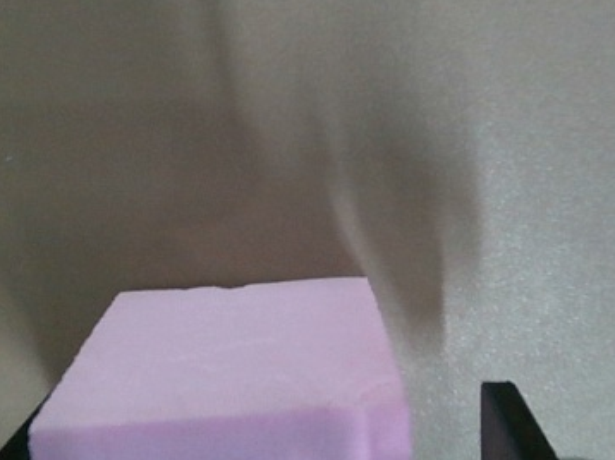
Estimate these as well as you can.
The matte pink cube at pixel <220, 423> appears at a camera distance of 11 cm.
